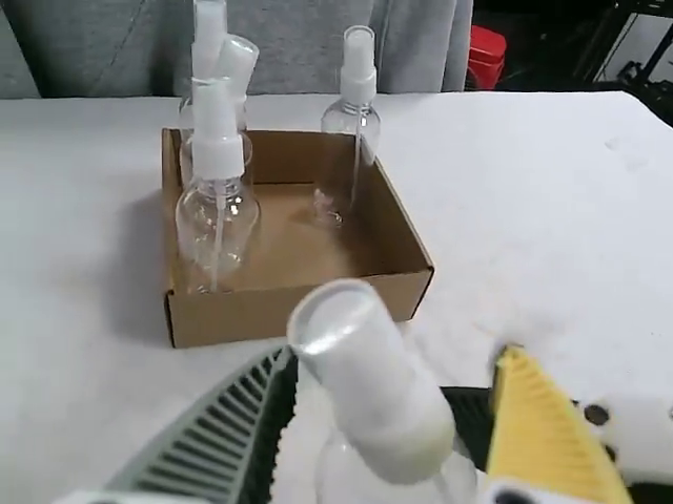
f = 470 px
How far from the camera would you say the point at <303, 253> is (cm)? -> roughly 34.6 cm
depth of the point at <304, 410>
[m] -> roughly 0.266 m
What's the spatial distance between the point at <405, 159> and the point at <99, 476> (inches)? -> roughly 13.8 in
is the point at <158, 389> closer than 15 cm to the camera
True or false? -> false
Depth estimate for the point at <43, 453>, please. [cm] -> roughly 22.9 cm
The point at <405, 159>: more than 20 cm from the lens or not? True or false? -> true
